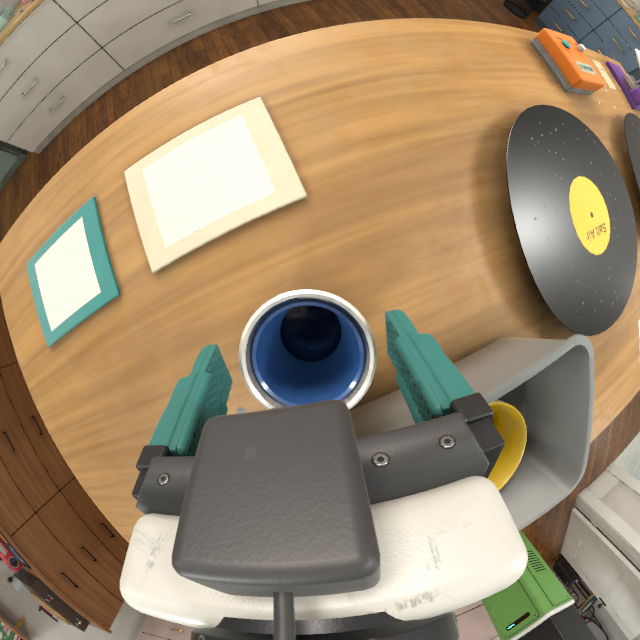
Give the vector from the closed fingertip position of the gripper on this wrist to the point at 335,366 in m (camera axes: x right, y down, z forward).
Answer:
(0.021, 0.020, 0.059)

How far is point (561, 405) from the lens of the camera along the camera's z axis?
0.664ft

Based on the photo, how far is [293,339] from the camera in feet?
0.819

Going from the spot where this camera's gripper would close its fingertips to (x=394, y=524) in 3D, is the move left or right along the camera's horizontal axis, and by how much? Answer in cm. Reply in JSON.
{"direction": "right", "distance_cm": 2.4}

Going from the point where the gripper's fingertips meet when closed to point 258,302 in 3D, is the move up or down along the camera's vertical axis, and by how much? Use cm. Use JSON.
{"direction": "up", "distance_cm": 3.2}

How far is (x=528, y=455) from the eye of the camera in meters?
0.255

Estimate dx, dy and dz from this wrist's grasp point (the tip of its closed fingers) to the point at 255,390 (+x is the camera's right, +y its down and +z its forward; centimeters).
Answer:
(-2.9, 2.6, 0.3)

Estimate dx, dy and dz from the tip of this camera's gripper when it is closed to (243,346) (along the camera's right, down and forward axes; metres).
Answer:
(-0.035, -0.001, -0.002)

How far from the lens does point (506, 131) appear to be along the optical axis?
228 mm

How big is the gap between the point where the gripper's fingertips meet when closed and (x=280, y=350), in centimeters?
8.0

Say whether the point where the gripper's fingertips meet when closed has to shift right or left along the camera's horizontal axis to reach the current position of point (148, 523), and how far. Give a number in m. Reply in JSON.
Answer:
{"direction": "left", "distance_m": 0.035}

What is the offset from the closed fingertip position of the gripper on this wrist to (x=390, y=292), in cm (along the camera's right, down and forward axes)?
(7.4, -4.2, 9.6)

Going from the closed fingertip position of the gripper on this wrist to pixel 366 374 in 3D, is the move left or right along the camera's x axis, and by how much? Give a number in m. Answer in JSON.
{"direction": "right", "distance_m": 0.037}

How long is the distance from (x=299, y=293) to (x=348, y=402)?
0.231ft

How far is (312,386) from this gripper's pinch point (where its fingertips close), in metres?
0.051

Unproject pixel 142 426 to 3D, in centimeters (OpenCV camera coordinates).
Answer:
(-21.1, 12.7, 27.0)

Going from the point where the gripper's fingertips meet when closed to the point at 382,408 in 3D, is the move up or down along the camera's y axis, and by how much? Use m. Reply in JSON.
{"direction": "down", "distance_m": 0.061}

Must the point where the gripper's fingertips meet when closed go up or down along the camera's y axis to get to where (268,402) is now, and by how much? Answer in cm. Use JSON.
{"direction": "down", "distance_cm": 3.3}

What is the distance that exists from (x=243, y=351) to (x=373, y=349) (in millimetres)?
74

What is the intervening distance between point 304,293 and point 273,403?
70mm
